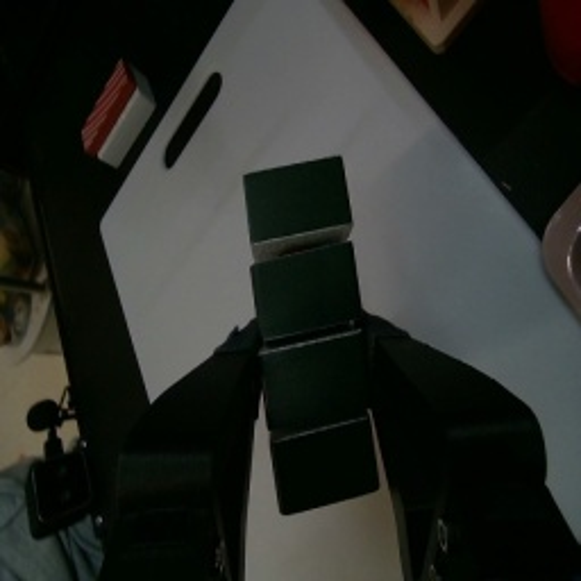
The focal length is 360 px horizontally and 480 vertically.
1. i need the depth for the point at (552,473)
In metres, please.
I'd say 0.164 metres.
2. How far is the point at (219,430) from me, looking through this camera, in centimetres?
Approximately 7.5 centimetres.
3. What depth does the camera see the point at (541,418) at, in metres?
0.169 metres from the camera.
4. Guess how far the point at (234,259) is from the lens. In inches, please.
Around 11.1 inches.
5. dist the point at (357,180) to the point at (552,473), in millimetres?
About 160 millimetres, straight-line.
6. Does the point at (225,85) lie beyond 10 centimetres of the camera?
Yes
